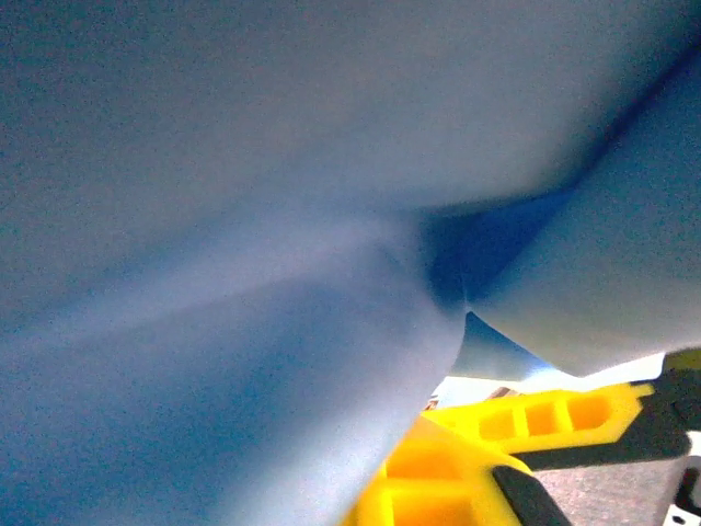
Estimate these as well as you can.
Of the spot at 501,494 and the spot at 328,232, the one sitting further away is the spot at 328,232.
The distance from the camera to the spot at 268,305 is 90 millimetres.
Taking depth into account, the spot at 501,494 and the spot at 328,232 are 60 millimetres apart.
